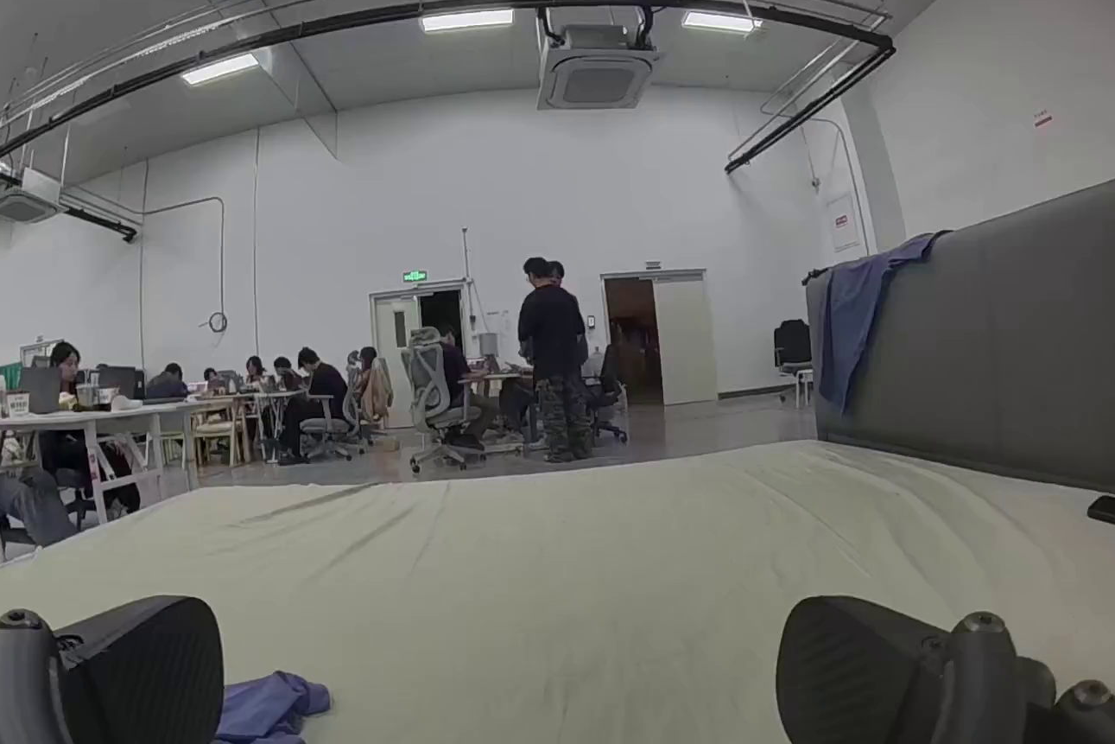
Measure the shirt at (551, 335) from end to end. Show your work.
Physical span ≈ 70.8 cm
Endpoints: (542, 286), (560, 375)
Span in pixels = sqrt((560 - 542)^2 + (375 - 286)^2) = 91 px
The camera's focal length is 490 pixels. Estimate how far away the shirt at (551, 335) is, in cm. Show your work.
Depth = focal length * physical span / span in pixels = 490 * 70.8 / 91 = 381.2 cm
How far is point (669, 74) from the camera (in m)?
6.88
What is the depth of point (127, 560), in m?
0.72
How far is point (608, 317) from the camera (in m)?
7.47
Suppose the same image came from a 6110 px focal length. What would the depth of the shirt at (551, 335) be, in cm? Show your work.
Depth = focal length * physical span / span in pixels = 6110 * 70.8 / 91 = 4753.7 cm
